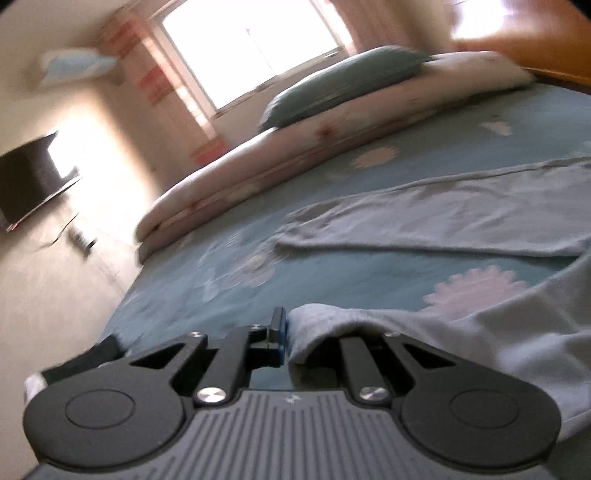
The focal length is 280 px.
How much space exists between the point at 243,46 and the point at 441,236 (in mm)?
2457

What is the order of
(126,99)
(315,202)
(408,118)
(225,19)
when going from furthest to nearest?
(126,99), (225,19), (408,118), (315,202)

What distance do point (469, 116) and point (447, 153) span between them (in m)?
0.27

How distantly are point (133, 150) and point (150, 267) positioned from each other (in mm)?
1590

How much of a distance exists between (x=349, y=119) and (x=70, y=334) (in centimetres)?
165.4

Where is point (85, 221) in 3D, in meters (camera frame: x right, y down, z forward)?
(-1.333, -0.177, 1.400)

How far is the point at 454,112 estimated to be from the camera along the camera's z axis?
0.73 meters

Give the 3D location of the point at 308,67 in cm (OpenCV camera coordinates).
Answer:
(13.6, -155.4, 198.2)

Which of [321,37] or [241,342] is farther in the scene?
[321,37]

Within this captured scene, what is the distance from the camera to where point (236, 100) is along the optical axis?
218.7 cm

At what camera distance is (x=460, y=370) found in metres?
0.06

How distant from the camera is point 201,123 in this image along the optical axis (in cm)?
219.0

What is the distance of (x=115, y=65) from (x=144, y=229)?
1.94 m

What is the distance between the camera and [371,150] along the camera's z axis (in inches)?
31.56

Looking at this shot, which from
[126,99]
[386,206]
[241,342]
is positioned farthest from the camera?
[126,99]

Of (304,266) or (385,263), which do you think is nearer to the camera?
(385,263)

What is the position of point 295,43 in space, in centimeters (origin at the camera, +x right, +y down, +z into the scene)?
(2.6, -180.8, 192.6)

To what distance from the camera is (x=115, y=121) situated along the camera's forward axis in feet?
6.17

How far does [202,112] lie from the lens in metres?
2.22

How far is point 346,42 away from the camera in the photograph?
5.868 feet

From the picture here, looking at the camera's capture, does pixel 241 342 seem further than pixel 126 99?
No

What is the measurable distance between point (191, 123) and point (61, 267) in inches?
64.81

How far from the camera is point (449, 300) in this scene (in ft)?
1.00
